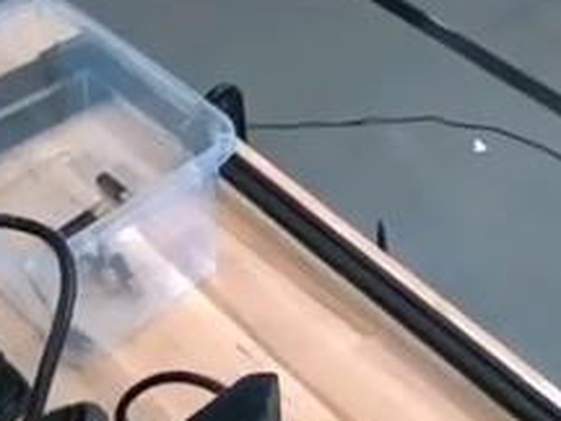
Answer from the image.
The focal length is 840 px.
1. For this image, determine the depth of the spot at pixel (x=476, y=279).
Around 180.8 cm.
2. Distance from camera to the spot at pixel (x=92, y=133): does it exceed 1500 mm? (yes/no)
No.
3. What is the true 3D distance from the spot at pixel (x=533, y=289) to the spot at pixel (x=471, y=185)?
Around 33.4 cm.
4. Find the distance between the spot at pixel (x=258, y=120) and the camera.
Around 217.4 cm.
